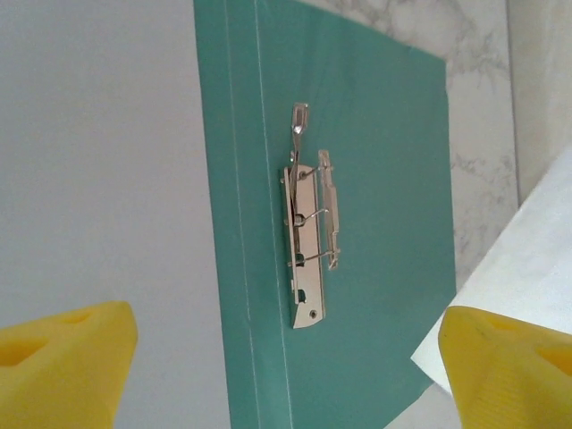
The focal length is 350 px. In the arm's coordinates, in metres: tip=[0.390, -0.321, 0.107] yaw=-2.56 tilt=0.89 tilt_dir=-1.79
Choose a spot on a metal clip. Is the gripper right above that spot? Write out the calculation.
Metal clip: at (300, 180)
Going straight down, the gripper lands at: (161, 283)
Gap right in the image ≈ 0.086 m
Gap up in the image ≈ 0.056 m
Image right, in the arm's axes = (cos(yaw), sin(yaw)) = (cos(-2.56), sin(-2.56)) = (-0.836, -0.549)
Image up, in the arm's axes = (-sin(yaw), cos(yaw)) = (0.549, -0.836)
Move = gap right * image right + gap up * image up = 0.086 * (-0.836, -0.549) + 0.056 * (0.549, -0.836) = (-0.041, -0.094) m
Target = tip + move = (0.390, -0.321) + (-0.041, -0.094) = (0.349, -0.415) m
Length of the move = sqrt((-0.041)^2 + (-0.094)^2) = 0.103 m
Lined up (within 0.02 m)? 0.103 >= 0.02, so no
